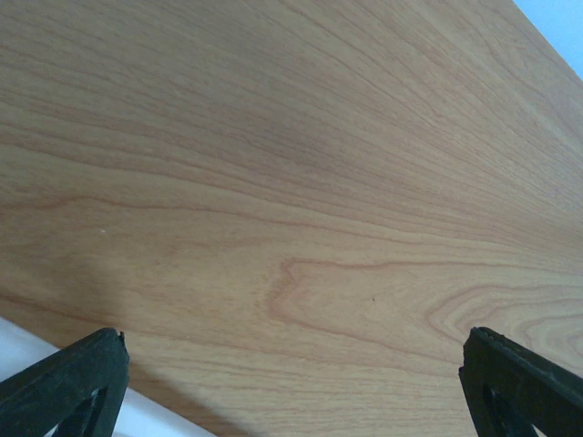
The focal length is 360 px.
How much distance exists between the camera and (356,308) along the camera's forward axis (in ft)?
0.51

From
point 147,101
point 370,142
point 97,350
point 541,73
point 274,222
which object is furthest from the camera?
point 541,73

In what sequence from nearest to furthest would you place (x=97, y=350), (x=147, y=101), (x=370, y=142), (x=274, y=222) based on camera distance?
(x=97, y=350) → (x=147, y=101) → (x=274, y=222) → (x=370, y=142)

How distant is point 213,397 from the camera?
0.397 ft

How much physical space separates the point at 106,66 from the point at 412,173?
13.4 centimetres

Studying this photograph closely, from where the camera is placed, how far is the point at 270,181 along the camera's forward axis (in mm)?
132

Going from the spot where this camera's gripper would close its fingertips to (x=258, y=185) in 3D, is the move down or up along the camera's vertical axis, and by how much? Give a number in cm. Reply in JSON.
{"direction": "up", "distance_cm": 4.7}

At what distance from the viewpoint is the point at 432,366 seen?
181mm

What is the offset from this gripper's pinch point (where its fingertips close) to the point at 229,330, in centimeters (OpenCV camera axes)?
(-2.2, 0.4, 2.9)

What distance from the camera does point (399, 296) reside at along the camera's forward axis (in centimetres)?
16.8

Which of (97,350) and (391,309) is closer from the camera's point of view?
(97,350)

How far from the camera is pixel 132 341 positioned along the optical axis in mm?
108

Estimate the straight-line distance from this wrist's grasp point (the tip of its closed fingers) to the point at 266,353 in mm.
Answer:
41

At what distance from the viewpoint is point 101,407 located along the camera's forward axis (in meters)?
0.08

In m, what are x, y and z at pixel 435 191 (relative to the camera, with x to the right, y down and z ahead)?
(0.075, -0.014, 0.182)

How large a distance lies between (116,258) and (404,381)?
0.467 feet

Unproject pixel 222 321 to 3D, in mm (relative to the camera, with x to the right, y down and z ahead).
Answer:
(-23, 35, 123)

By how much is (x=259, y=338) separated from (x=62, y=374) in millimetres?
70

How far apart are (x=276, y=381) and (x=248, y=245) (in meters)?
0.05

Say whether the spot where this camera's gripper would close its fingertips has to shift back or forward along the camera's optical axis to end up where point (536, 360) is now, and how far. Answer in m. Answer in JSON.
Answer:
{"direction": "back", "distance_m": 0.024}

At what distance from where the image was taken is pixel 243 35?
0.13m

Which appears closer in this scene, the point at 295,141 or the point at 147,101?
the point at 147,101

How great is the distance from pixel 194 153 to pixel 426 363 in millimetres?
151

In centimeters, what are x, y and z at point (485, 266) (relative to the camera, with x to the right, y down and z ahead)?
(11.4, 2.7, 20.5)

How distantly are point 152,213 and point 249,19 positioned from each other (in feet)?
0.25

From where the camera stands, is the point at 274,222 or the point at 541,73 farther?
the point at 541,73

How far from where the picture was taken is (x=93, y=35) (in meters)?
0.10
